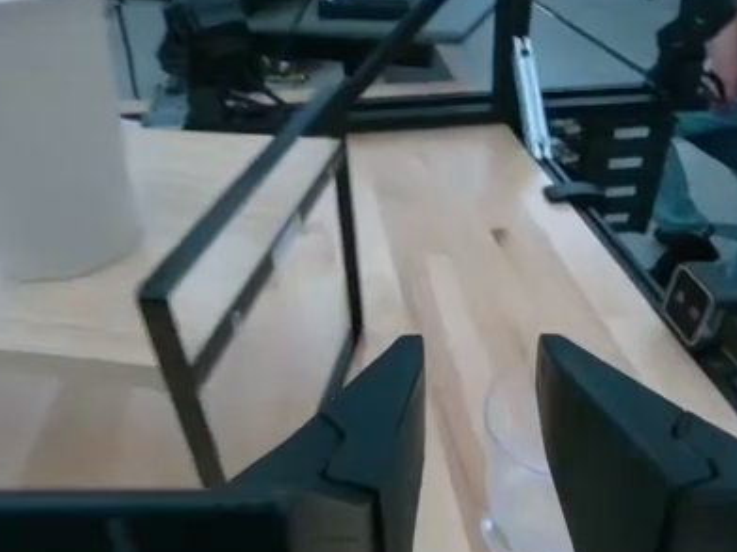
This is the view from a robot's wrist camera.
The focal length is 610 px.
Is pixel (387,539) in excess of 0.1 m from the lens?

No

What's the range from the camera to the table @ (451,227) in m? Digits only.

0.575

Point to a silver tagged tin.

Not found

